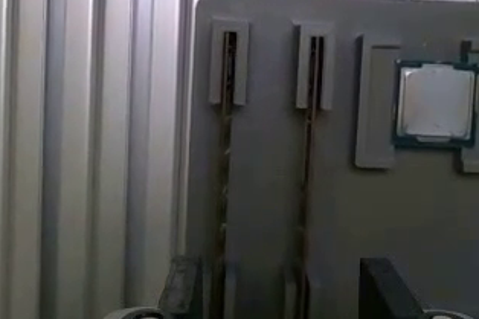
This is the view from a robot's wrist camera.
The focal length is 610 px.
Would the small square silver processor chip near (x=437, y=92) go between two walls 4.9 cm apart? yes
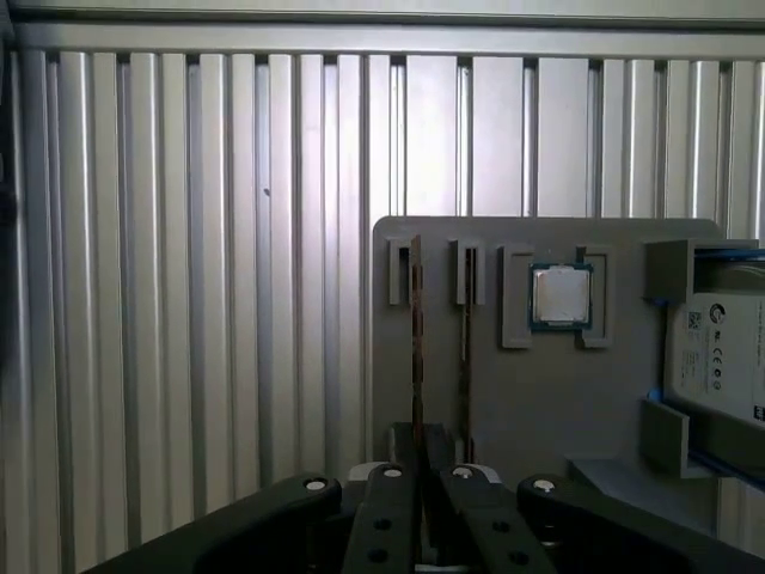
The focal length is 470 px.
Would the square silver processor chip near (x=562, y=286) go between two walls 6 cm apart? yes
